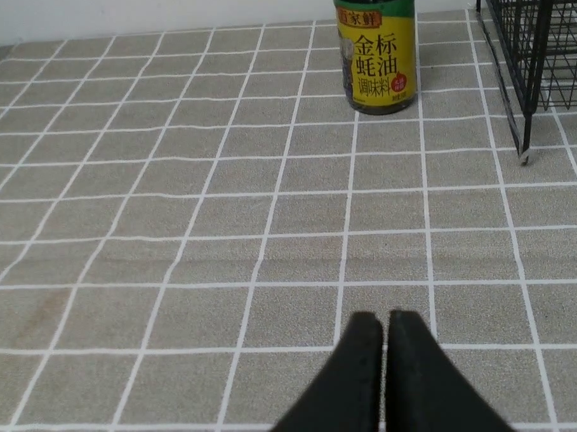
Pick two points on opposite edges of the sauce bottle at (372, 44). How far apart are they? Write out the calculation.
Physical size ≈ 5.4 cm
Endpoints: (339, 45), (415, 43)
Size in pixels = √((415 - 339)² + (45 - 43)²) = 76 px
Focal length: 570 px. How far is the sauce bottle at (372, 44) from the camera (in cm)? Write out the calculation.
Depth = focal length × physical size / size in pixels = 570 × 5.4 / 76 = 40.5 cm
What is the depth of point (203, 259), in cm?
33.4
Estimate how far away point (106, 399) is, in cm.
27.0
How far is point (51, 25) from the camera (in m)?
0.56
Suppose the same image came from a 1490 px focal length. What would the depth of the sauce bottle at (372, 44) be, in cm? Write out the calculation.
Depth = focal length × physical size / size in pixels = 1490 × 5.4 / 76 = 105.9 cm
